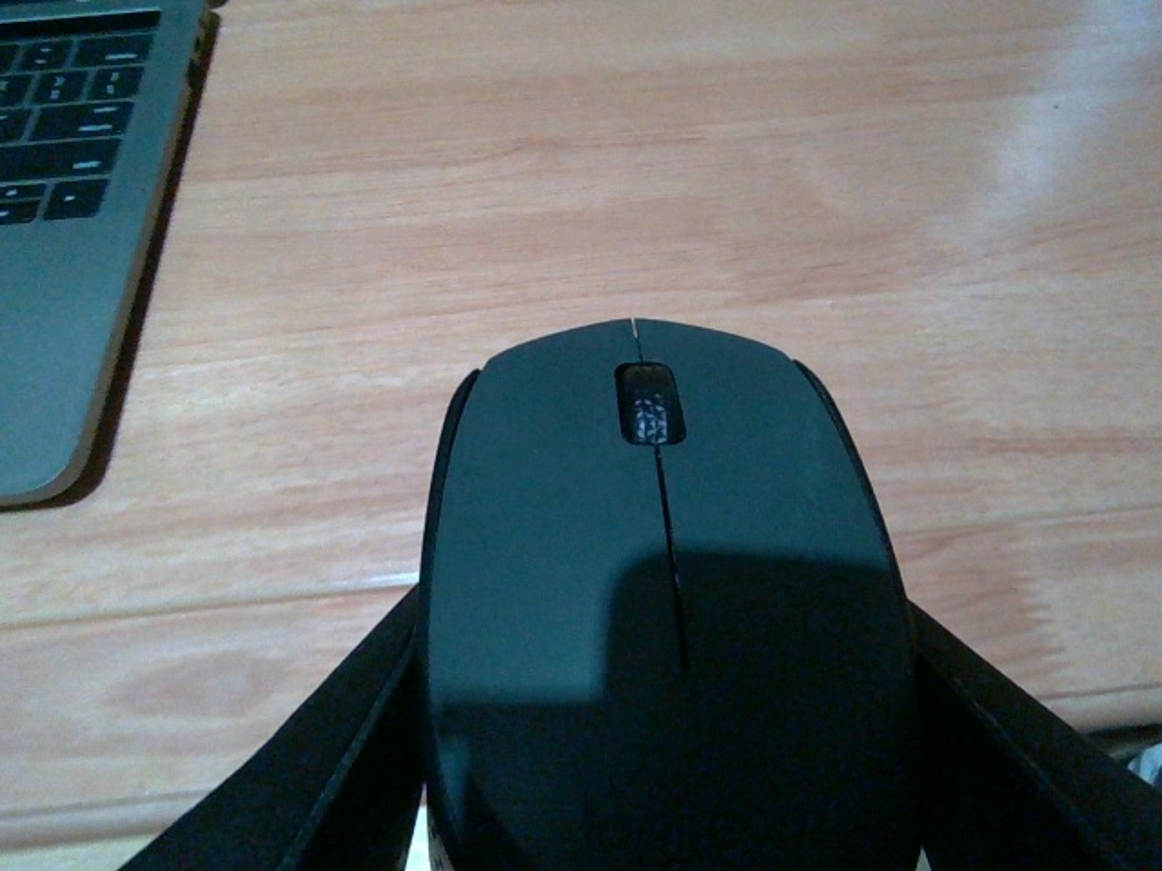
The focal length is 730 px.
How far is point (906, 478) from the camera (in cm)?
17.1
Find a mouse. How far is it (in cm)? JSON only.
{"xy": [663, 645], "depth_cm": 7.5}
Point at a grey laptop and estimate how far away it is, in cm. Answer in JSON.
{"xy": [98, 73], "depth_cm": 22.7}
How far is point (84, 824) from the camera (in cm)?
13.7
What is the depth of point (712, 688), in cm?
7.3
